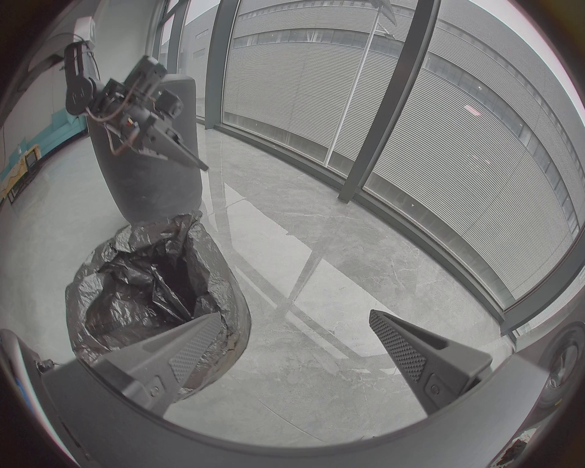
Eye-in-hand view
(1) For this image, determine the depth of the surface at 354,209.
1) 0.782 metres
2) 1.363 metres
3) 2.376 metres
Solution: 1
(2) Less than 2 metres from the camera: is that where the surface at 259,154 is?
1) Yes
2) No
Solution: 1
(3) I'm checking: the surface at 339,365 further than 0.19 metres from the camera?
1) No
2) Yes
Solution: 2
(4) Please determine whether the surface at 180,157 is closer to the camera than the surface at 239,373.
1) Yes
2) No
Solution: 1
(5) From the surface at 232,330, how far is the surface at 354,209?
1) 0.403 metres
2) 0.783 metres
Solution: 2
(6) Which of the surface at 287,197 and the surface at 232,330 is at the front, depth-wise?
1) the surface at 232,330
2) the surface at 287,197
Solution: 1
